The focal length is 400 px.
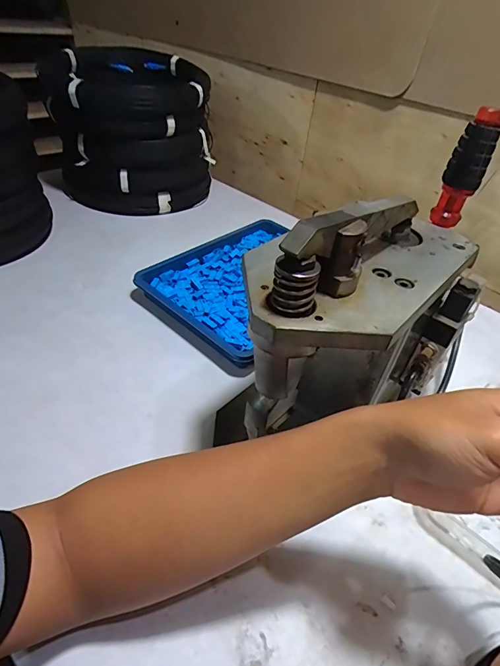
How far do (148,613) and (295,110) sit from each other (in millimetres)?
933

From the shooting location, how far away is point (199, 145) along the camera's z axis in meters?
0.788

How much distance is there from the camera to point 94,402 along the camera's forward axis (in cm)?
46.4

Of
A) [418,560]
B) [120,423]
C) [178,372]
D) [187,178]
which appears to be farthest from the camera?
[187,178]

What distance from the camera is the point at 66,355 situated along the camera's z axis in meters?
0.511

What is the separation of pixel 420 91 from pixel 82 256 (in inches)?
26.16

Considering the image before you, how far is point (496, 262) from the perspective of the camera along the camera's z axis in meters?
0.744

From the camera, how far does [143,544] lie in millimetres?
261

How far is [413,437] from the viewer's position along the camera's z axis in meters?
0.226

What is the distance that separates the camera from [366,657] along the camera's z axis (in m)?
0.310

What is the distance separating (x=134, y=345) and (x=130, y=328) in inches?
1.62

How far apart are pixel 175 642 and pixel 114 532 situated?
0.118 meters

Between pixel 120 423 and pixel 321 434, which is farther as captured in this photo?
pixel 120 423

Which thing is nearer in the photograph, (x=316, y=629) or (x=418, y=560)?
(x=316, y=629)

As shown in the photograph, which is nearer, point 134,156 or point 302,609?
point 302,609

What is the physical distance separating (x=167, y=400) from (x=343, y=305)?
273 millimetres

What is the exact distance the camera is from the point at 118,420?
448 mm

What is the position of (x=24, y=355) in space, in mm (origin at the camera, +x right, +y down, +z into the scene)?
(-284, 28, 501)

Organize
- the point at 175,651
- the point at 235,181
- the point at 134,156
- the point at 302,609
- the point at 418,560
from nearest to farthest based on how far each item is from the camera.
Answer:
the point at 175,651 → the point at 302,609 → the point at 418,560 → the point at 134,156 → the point at 235,181

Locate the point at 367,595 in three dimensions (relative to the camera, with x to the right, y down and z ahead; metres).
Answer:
(0.101, 0.226, 0.343)

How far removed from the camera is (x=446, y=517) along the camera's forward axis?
1.309ft

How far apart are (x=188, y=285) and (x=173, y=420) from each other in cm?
24.5

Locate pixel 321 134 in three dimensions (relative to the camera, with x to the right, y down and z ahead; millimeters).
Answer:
(156, -432, 867)
